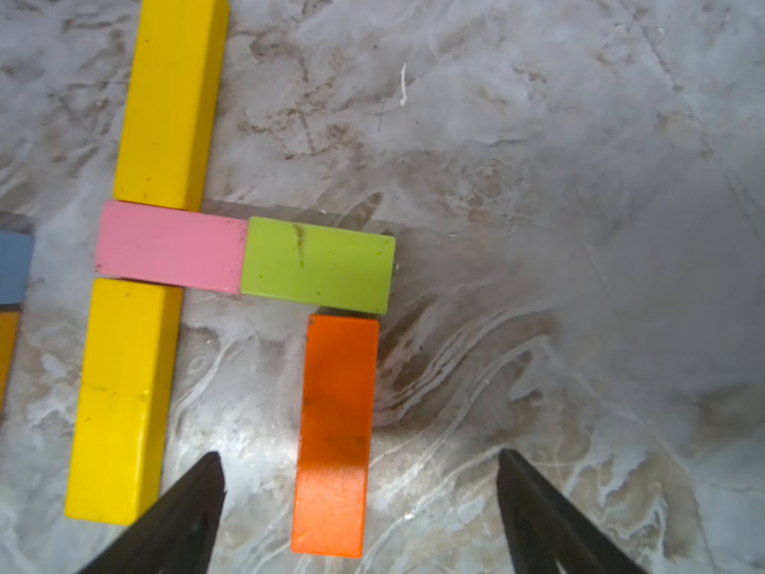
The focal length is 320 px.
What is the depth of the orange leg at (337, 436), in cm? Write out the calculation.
True span ≈ 2.8 cm
Opposite edges: (300, 434), (370, 439)
Apparent span = √((370 − 300)² + (439 − 434)²) = 70 px
Depth = focal length × true span ÷ apparent span = 320 × 2.8 ÷ 70 = 12.8 cm
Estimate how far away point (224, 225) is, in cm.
12.9
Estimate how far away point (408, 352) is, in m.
0.144
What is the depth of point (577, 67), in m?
0.145
